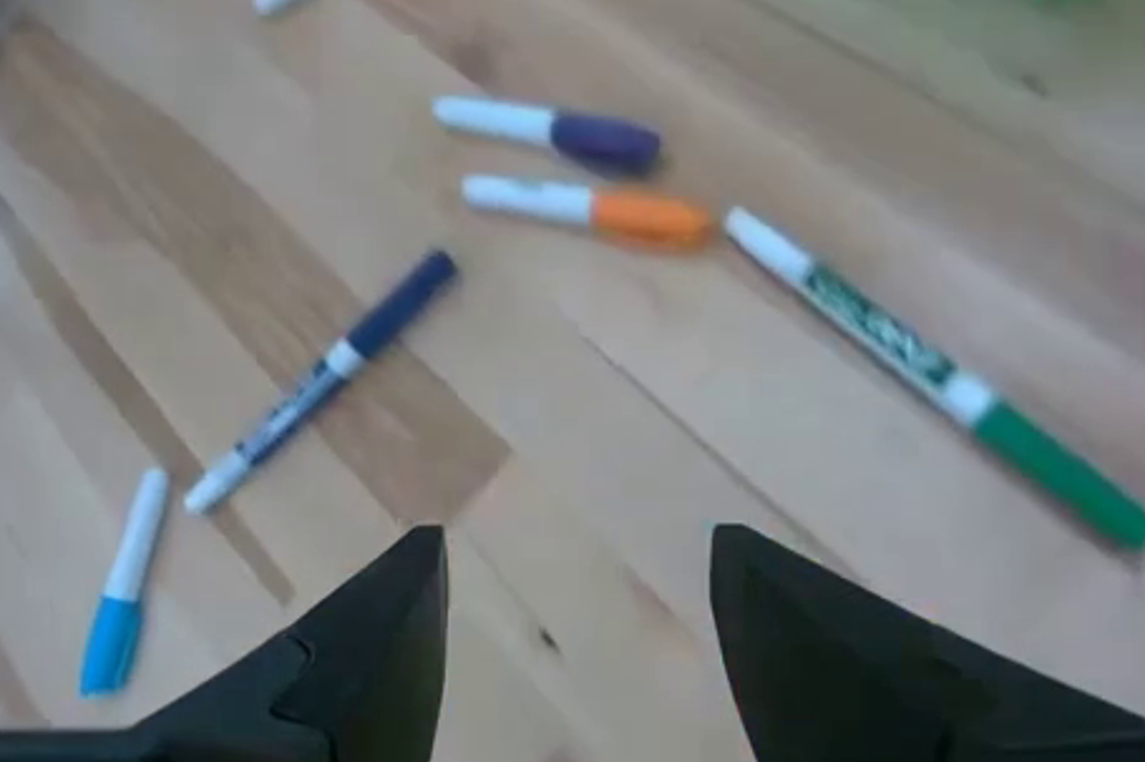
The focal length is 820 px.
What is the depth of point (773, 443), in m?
0.24
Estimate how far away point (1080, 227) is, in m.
0.22
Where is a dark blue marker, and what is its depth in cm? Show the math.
Pixel: (323, 386)
Endpoints: (190, 512), (449, 258)
Apparent span = sqrt((449 - 190)^2 + (512 - 258)^2) = 363 px
Actual span: about 13.6 cm
Depth = focal length * actual span / apparent span = 820 * 13.6 / 363 = 30.7 cm
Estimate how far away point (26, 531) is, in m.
0.35
